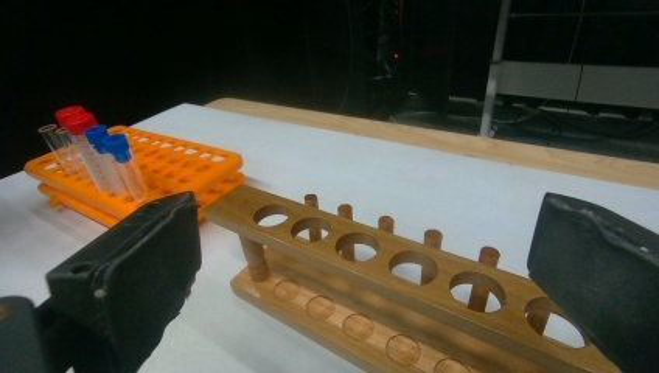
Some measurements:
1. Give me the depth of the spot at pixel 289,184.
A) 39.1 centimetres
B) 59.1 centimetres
A
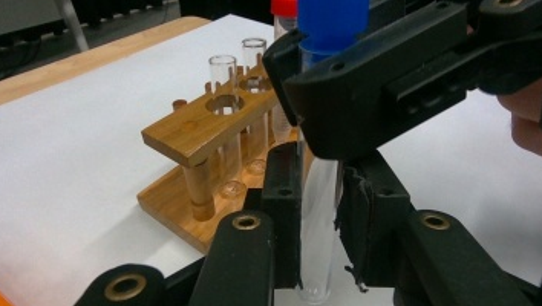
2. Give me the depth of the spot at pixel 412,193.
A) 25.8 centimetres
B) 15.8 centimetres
A
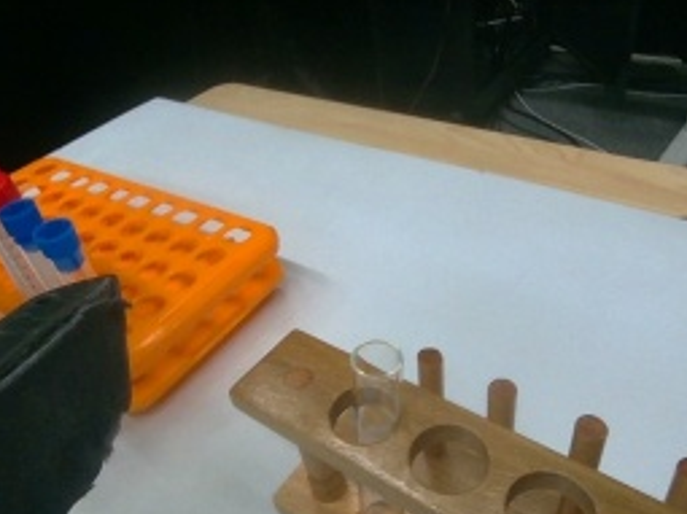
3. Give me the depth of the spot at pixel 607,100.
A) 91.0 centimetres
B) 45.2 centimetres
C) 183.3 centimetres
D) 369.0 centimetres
C
